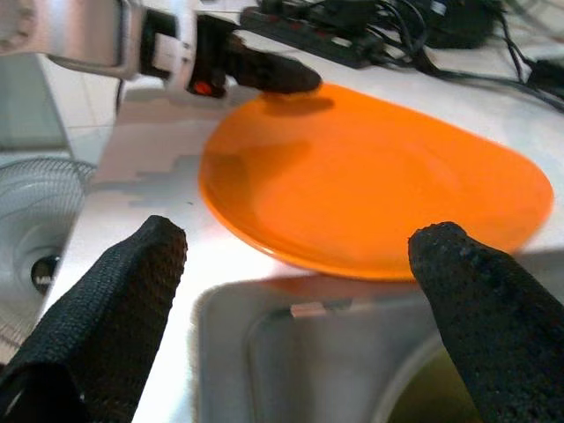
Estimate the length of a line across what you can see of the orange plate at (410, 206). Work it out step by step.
Physical size ~ 20.4 cm
Opposite edges: (209, 140), (523, 243)
Apparent size = sqrt((523 - 209)**2 + (243 - 140)**2) = 330 px
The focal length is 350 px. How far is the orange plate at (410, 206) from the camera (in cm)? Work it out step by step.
Distance = focal length * physical size / apparent size = 350 * 20.4 / 330 = 21.6 cm
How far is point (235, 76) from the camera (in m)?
0.275
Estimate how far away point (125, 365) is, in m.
0.065
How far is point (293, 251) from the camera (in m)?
0.176
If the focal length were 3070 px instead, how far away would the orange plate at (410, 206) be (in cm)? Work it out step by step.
Distance = focal length * physical size / apparent size = 3070 * 20.4 / 330 = 189.8 cm
